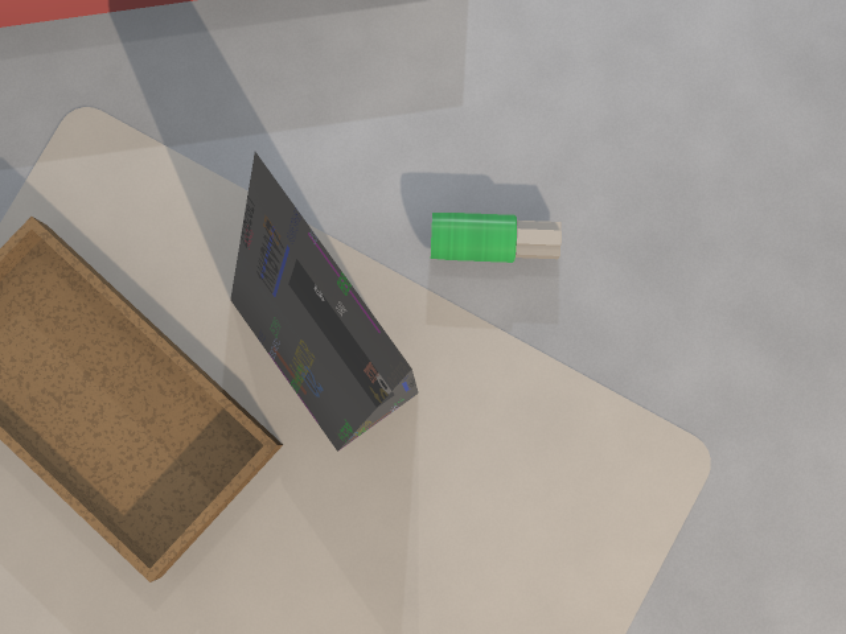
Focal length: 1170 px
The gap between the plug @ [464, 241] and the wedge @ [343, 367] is 3 cm.
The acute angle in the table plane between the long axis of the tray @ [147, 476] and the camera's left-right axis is 42 degrees.
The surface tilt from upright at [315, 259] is 15 degrees.
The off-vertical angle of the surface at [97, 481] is 90 degrees.
